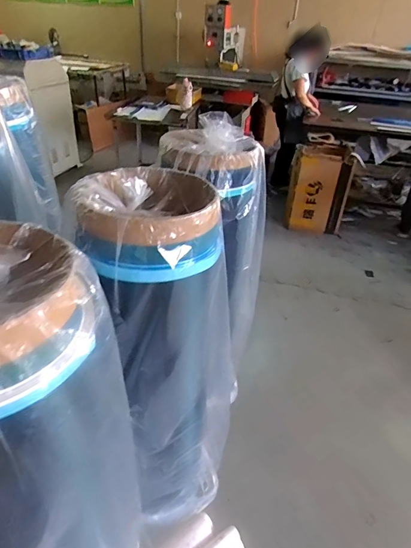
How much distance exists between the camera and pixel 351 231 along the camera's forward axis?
274.4cm

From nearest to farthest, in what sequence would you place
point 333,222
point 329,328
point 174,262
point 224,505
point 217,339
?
point 174,262 < point 217,339 < point 224,505 < point 329,328 < point 333,222

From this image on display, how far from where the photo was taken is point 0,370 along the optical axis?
44.9cm

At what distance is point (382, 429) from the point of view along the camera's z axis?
5.324ft

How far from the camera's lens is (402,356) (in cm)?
180.9

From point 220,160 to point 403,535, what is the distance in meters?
1.489

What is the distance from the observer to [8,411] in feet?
1.560

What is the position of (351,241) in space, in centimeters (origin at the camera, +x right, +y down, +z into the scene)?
(106.6, -23.8, 273.1)

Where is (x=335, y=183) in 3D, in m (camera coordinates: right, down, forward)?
(0.873, -0.608, 2.513)

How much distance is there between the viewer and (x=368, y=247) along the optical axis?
269.3cm

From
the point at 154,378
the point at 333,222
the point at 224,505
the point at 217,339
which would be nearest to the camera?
the point at 154,378

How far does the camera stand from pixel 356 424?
1677mm

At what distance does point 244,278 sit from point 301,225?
1.757m

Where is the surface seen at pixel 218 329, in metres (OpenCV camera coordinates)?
(0.038, 0.155, 1.049)

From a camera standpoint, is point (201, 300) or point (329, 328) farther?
point (329, 328)

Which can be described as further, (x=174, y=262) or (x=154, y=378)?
(x=154, y=378)

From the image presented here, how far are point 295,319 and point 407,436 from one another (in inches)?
31.18

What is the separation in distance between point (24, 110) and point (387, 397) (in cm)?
181.9

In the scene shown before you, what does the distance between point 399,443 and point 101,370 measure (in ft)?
4.896

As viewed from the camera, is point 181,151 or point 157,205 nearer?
point 157,205

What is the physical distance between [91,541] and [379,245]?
100.29 inches

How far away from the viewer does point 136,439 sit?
1017 mm

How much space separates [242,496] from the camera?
183.2 centimetres
